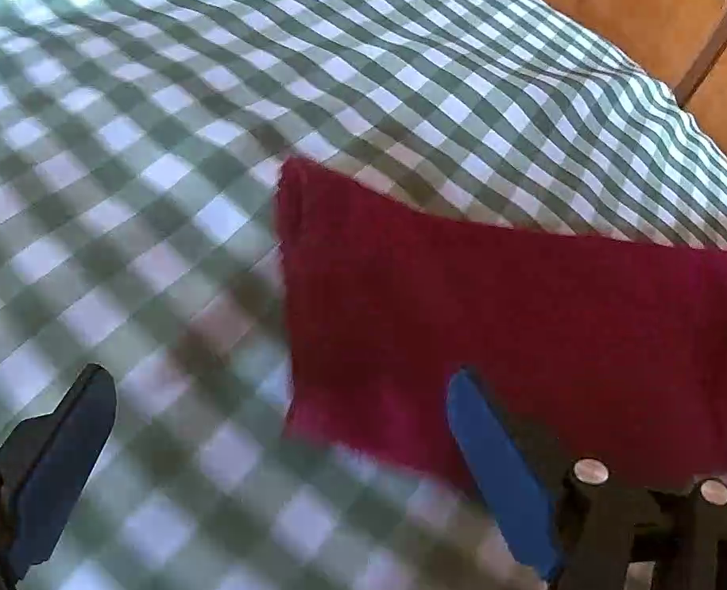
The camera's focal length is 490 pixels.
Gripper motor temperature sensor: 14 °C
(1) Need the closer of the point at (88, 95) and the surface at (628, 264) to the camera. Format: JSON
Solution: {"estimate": "point at (88, 95)"}
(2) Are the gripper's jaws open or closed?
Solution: They are open.
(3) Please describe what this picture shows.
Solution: The picture shows a dark red piece of fabric lying on a green and white checkered cloth, with the blue-padded jaws of a gripper in the foreground and a brown wooden surface in the upper right corner.
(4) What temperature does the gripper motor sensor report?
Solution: 14 °C
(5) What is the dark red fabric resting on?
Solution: A green and white checkered cloth.
